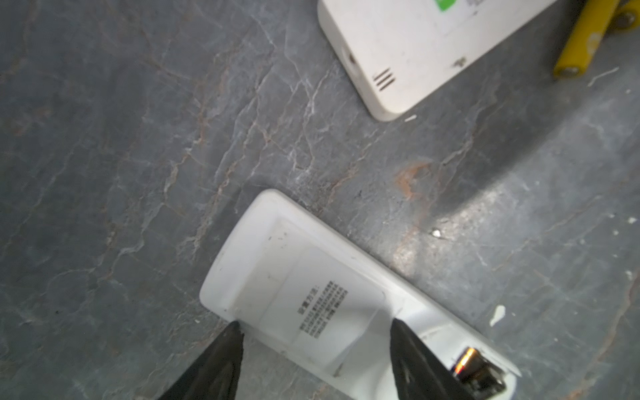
In this image, the depth of the point at [353, 88] is roughly 100 millimeters.
Of the point at [428, 381] and the point at [435, 203], the camera is farther from the point at [435, 203].
The photo places the point at [57, 50] at a depth of 94 millimeters.
From the viewpoint of this photo, the point at [468, 161] is 106 millimeters away.
From the lens, the point at [122, 66] is about 95 millimeters away.
